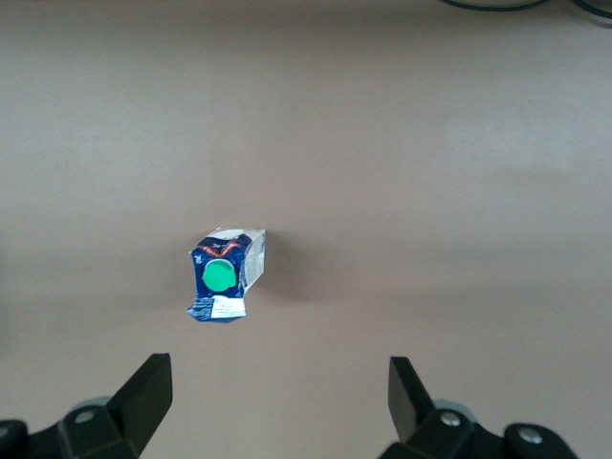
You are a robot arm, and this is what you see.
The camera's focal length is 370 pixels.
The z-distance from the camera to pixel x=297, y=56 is fifty-four centimetres.
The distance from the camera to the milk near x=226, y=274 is thirty-nine centimetres.
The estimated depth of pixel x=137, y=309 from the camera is fifty-nine centimetres.
